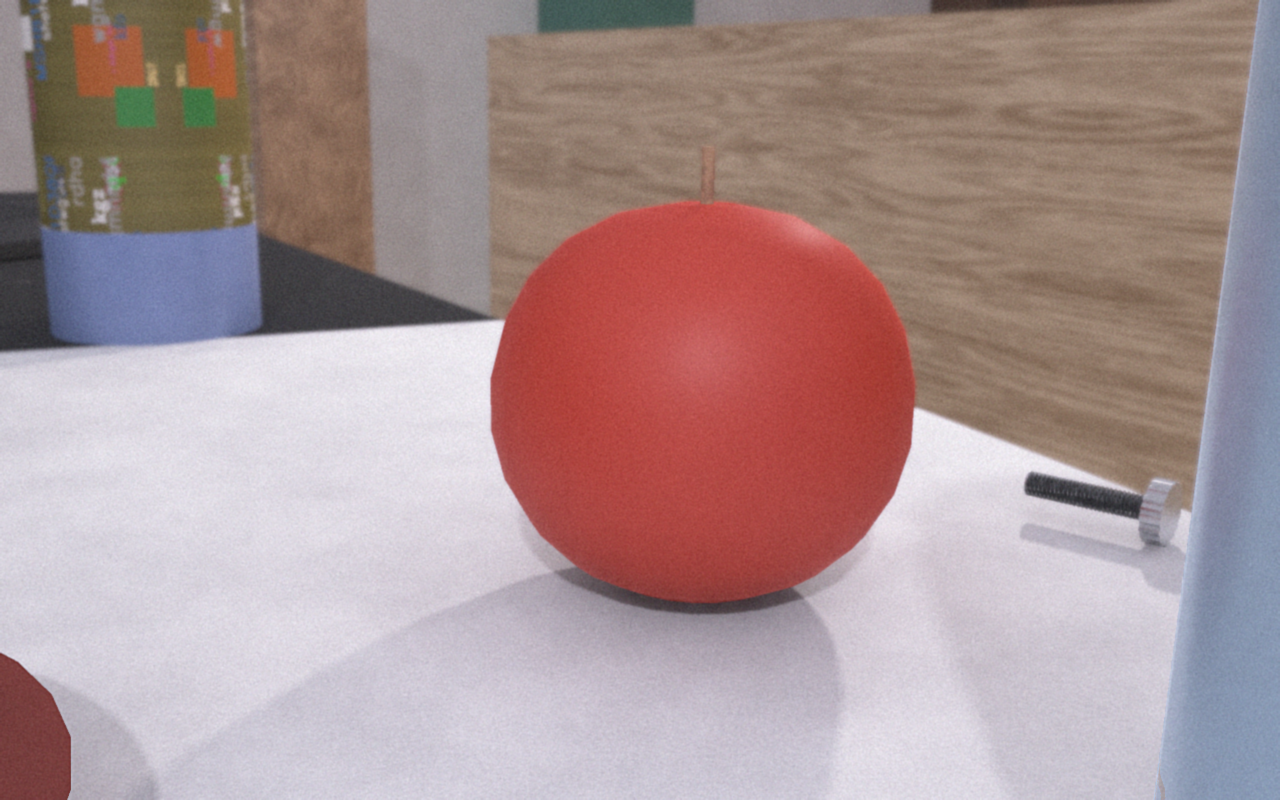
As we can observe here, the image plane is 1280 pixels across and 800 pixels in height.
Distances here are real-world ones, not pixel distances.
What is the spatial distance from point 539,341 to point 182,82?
284 mm

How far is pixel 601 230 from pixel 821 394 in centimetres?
5.0

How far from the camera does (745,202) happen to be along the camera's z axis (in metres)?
0.92

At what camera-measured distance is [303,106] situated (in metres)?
1.74

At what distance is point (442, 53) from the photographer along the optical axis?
117.28 inches

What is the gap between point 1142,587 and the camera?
246 mm

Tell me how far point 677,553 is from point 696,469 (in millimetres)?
17

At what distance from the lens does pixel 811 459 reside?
7.94 inches

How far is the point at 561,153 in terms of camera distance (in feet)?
3.74

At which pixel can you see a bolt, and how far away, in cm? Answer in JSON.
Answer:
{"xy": [1146, 508], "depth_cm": 26.3}

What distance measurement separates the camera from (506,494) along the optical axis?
0.29m

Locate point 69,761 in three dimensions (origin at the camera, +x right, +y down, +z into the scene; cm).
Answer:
(-6.4, 4.1, 14.2)

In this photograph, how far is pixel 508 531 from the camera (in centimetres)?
27.0

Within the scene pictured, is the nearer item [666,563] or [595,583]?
[666,563]

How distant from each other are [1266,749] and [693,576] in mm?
122

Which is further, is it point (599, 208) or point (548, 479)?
point (599, 208)

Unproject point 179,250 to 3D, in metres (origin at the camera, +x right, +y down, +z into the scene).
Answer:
(-0.164, -0.053, 0.447)

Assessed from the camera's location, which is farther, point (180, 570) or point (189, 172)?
point (189, 172)
